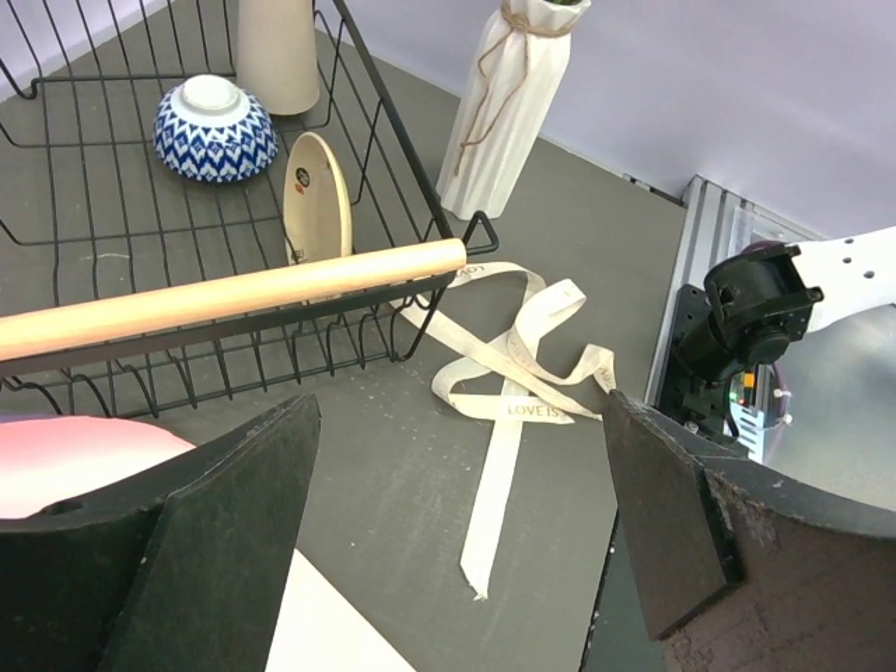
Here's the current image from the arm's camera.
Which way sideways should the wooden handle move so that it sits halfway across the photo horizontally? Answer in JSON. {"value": "right"}
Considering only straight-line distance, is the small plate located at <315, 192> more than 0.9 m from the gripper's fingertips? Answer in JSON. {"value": false}
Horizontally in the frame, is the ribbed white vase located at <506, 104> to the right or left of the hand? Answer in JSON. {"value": "right"}
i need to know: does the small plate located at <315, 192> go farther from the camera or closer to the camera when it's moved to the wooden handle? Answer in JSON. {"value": "closer"}
